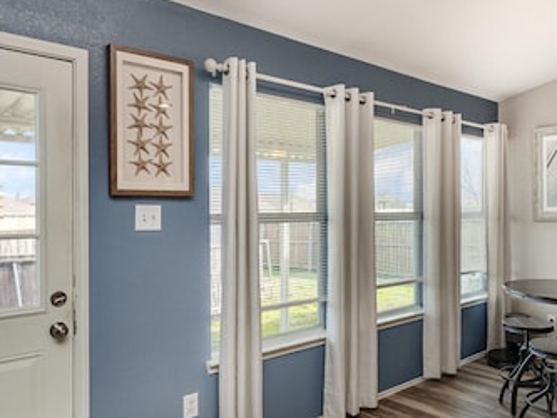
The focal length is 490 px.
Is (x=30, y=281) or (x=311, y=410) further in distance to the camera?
(x=311, y=410)

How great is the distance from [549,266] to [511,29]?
212 cm

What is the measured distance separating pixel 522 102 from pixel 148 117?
3.43 m

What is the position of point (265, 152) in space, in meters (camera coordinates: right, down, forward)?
(-0.06, -0.32, 2.86)

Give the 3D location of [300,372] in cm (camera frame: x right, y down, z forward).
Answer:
(14, 99, 297)

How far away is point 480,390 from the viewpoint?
135 inches

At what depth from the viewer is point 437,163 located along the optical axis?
11.9ft

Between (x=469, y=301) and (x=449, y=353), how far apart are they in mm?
568

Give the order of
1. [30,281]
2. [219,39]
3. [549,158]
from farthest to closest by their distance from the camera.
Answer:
1. [549,158]
2. [219,39]
3. [30,281]

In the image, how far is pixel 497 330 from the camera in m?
4.21

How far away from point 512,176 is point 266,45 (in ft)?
9.14

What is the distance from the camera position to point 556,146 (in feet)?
13.0

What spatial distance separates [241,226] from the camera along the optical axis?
2561mm

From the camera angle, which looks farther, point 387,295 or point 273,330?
point 387,295

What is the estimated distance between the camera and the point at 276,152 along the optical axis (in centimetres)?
291

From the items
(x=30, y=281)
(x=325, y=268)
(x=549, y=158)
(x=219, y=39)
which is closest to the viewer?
(x=30, y=281)

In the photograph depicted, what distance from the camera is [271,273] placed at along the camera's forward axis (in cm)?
293

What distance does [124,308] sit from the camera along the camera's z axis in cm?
235

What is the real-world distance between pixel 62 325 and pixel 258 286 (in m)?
0.91

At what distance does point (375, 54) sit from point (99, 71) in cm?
180

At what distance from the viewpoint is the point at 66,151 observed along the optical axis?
220cm

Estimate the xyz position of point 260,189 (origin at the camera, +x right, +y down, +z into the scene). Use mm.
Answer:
(-90, -109, 2849)

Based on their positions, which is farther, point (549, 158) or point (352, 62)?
point (549, 158)
